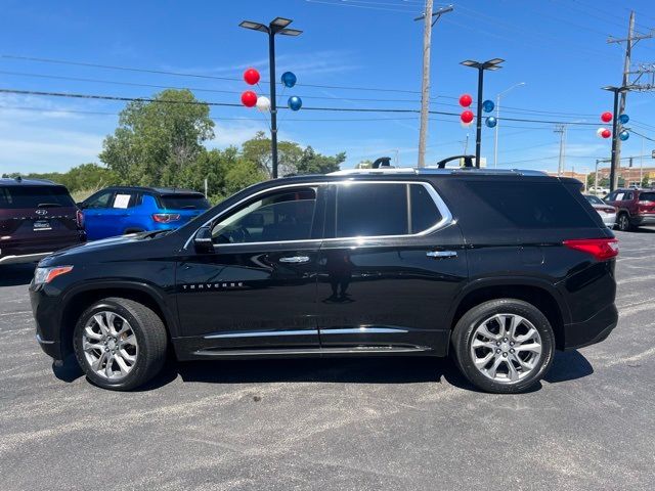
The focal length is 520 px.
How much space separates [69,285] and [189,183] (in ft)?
117

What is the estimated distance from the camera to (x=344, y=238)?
13.6ft

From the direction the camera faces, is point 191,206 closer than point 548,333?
No

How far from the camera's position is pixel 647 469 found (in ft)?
10.1

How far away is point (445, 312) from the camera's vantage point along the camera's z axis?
4.14 metres

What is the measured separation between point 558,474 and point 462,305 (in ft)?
4.92

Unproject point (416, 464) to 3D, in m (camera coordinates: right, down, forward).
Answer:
(0.54, 1.34, 3.14)

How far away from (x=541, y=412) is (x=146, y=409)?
2.99 m

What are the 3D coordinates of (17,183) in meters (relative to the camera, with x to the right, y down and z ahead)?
(-5.30, -1.06, 8.86)

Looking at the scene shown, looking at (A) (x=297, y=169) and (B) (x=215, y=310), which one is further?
(A) (x=297, y=169)

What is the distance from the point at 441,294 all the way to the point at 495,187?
3.41 ft

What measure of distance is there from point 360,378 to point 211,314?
1438 millimetres

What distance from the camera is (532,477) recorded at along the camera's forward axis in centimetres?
301

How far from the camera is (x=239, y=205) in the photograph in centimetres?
429

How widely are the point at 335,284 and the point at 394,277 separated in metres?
0.47

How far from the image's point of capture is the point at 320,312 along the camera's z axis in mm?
4129

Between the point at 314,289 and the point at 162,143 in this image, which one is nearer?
the point at 314,289

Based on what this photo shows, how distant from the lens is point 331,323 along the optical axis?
13.6ft

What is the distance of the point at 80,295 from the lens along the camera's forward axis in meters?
4.32

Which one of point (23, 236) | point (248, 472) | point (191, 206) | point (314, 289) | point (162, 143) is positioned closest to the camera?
point (248, 472)

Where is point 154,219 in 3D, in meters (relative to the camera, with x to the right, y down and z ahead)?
(-3.71, -0.56, 11.07)

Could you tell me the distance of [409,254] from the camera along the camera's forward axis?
4105mm

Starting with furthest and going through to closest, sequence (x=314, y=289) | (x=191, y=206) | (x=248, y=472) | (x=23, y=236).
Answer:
(x=191, y=206), (x=23, y=236), (x=314, y=289), (x=248, y=472)
